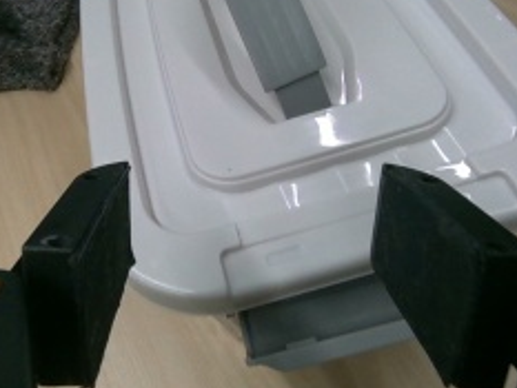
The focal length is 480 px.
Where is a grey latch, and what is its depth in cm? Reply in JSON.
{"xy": [311, 327], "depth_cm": 15.8}
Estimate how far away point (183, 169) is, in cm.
17.8
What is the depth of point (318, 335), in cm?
15.5
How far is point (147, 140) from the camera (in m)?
0.189
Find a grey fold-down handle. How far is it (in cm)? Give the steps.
Location: (267, 1)
Endpoints: (238, 32), (301, 5)
Apparent span = √((301 − 238)² + (32 − 5)²) = 69 px
Physical span ≈ 2.5 cm
Distance from the camera = focal length × physical span ÷ apparent span = 480 × 2.5 ÷ 69 = 17.4 cm
